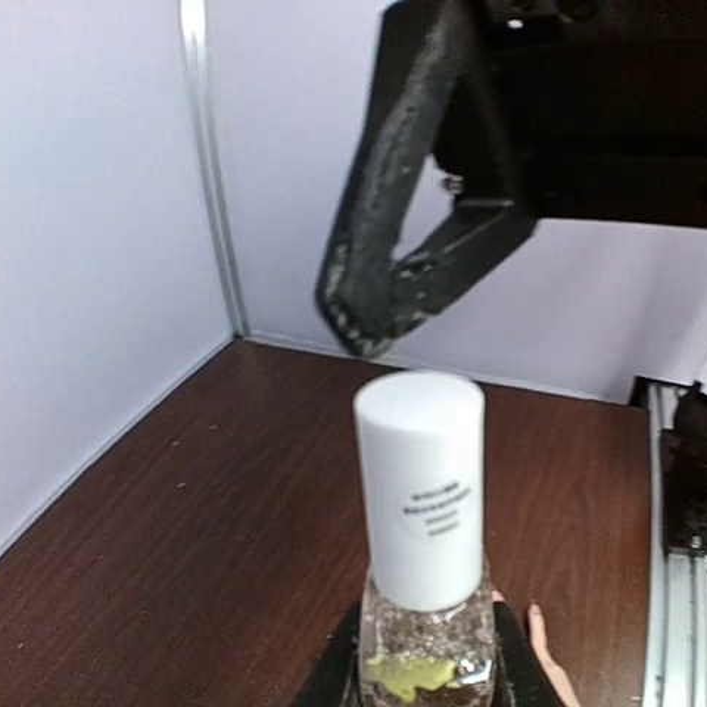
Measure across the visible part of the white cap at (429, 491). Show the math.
Physical size ≈ 1.5 cm
Edge pixels: (364, 491), (482, 491)
Size in the image = 482 − 364 = 118 px
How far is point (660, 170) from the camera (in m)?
0.102
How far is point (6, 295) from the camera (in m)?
0.451
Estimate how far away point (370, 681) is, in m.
0.064
